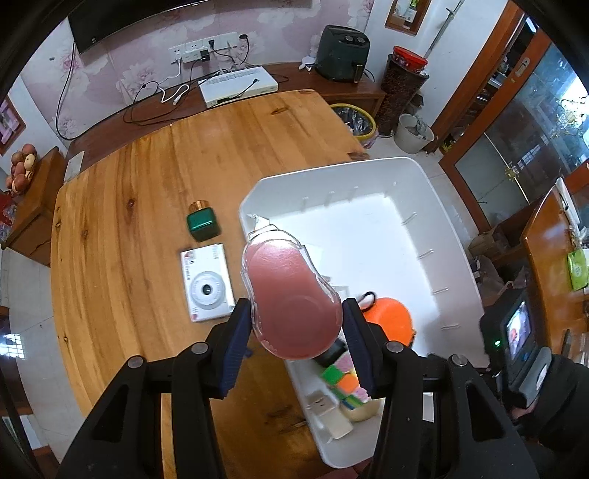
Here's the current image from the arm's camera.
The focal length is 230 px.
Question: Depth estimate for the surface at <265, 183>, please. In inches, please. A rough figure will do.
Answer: About 9 in.

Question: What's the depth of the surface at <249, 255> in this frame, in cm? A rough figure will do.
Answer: About 12 cm.

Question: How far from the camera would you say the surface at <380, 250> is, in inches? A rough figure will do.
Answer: About 12 in.

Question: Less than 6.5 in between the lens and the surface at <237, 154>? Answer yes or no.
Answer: No.

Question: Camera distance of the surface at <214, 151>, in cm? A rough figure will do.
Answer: About 34 cm.

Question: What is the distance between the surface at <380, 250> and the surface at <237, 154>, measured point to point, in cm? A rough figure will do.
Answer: About 27 cm.

